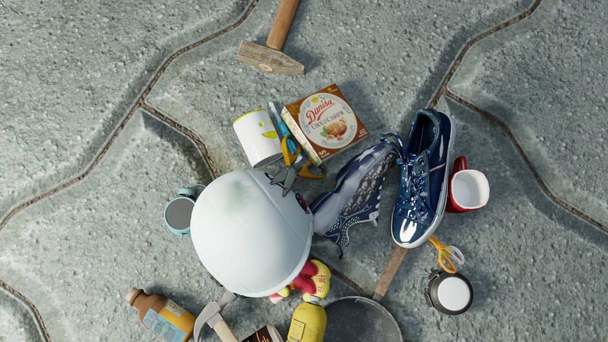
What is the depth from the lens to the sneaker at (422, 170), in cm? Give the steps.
Edge pixels: (433, 109), (411, 248)
Physical span across the view ≈ 28.7 cm
Span in pixels = √((433 − 411)² + (248 − 109)²) = 141 px
Focal length ≈ 440 px
Distance from the camera = focal length × physical span / span in pixels = 440 × 28.7 / 141 = 89.6 cm
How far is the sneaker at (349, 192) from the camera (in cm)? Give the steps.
Edge pixels: (315, 233), (400, 154)
Physical span across the view ≈ 25.1 cm
Span in pixels = √((400 − 315)² + (233 − 154)²) = 116 px
Distance from the camera = focal length × physical span / span in pixels = 440 × 25.1 / 116 = 95.2 cm
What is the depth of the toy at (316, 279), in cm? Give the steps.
Edge pixels: (274, 303), (322, 262)
Physical span across the view ≈ 13.3 cm
Span in pixels = √((322 − 274)² + (303 − 262)²) = 63 px
Distance from the camera = focal length × physical span / span in pixels = 440 × 13.3 / 63 = 92.9 cm
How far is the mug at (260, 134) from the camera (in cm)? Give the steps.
Edge pixels: (246, 113), (270, 163)
Physical span across the view ≈ 12.2 cm
Span in pixels = √((270 − 246)² + (163 − 113)²) = 55 px
Distance from the camera = focal length × physical span / span in pixels = 440 × 12.2 / 55 = 97.6 cm
